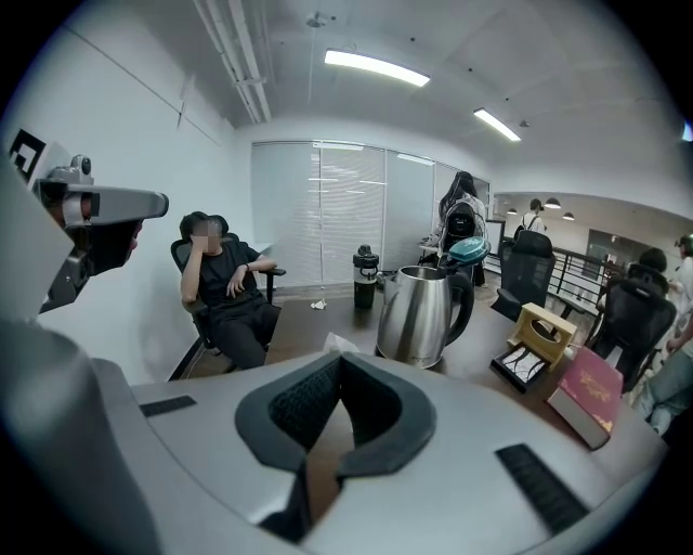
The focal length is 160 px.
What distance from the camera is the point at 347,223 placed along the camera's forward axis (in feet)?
8.760

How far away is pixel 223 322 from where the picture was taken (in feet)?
2.390

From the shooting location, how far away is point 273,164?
2.132 metres

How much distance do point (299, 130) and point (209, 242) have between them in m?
2.434

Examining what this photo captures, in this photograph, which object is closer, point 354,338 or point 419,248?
point 354,338

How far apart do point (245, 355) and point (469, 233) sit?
1.759 metres

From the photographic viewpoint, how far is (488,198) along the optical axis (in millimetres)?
3152

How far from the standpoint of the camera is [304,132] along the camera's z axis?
6.746 feet

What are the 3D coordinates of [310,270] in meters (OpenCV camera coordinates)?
(-0.603, -0.088, 2.800)

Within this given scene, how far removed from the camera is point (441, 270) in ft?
0.985

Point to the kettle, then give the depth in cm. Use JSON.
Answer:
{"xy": [420, 313], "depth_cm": 28.1}

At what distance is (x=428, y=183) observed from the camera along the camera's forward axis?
2.697m

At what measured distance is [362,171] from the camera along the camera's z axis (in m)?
2.441

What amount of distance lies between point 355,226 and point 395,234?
2.570 ft

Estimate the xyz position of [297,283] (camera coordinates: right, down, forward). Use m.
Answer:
(-0.841, 0.141, 2.814)

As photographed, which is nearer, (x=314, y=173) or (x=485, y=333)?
(x=485, y=333)

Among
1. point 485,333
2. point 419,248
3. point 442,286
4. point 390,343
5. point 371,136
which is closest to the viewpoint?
point 442,286

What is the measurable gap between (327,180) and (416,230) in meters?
1.863
